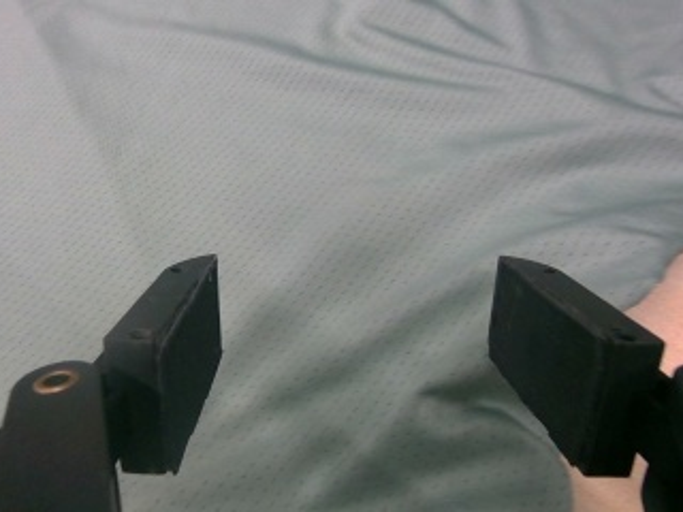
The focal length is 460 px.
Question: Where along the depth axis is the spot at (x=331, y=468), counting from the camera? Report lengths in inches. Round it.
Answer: Approximately 5 inches.

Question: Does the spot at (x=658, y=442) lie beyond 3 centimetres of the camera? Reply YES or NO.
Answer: YES.

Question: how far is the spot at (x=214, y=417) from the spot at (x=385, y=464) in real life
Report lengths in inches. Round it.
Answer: Approximately 2 inches.

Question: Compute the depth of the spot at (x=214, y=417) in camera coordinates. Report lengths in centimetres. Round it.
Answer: Approximately 12 centimetres.

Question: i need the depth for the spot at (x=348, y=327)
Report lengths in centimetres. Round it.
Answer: Approximately 13 centimetres.

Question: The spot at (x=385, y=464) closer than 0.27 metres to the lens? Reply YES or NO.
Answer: YES.

